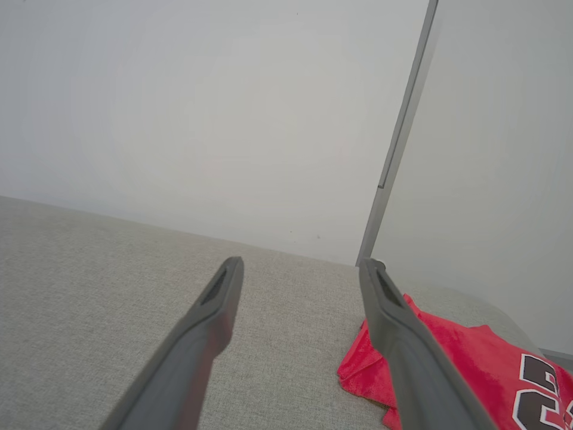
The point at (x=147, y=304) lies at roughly 31.1cm from the camera.
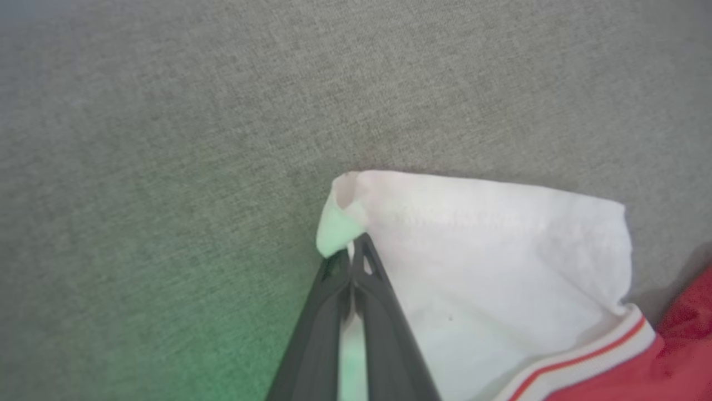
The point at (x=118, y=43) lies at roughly 9.3cm from the camera.
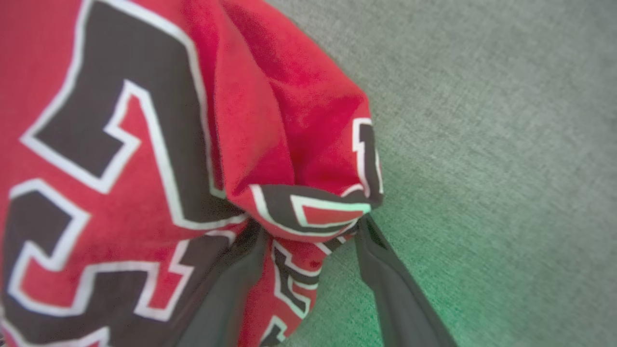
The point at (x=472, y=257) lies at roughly 9.3cm from the camera.
